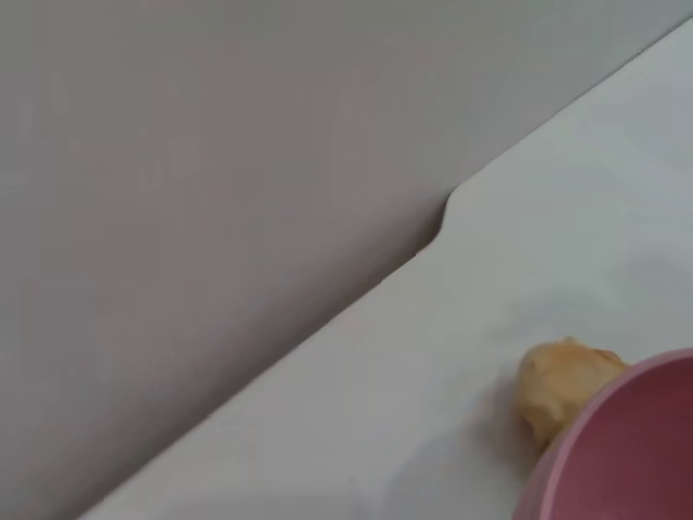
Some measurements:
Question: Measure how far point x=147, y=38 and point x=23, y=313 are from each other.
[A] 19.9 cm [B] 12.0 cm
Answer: [B] 12.0 cm

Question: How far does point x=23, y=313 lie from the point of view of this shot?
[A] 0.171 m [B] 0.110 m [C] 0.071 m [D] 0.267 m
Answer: [D] 0.267 m

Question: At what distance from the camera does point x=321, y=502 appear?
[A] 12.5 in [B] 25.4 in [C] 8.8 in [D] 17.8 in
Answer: [A] 12.5 in

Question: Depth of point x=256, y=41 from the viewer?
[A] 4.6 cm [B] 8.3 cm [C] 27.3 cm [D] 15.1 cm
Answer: [C] 27.3 cm

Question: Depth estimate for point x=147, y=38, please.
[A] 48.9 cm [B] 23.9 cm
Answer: [B] 23.9 cm

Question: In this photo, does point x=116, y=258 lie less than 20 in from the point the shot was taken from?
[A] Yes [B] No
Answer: [A] Yes

